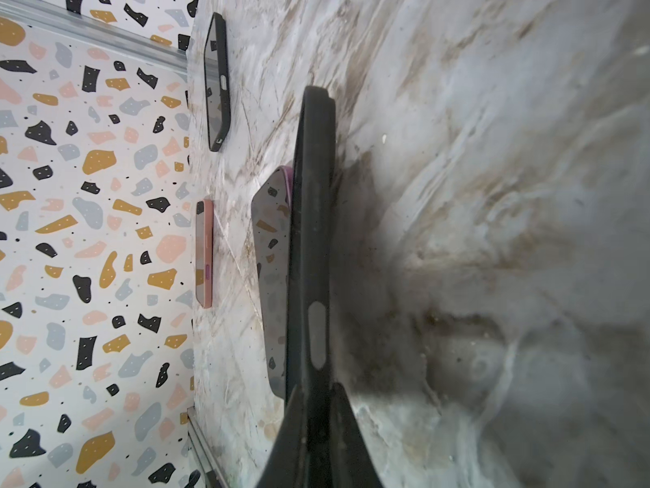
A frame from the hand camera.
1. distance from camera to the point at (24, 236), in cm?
46.5
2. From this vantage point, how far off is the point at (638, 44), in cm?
6.2
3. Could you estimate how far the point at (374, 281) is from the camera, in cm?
12.9
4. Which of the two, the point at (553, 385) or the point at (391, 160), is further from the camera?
point at (391, 160)
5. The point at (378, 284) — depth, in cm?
12.6
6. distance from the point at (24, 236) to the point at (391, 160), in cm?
65.3
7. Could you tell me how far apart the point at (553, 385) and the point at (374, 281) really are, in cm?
6.9
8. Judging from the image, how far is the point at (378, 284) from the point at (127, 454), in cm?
63.6
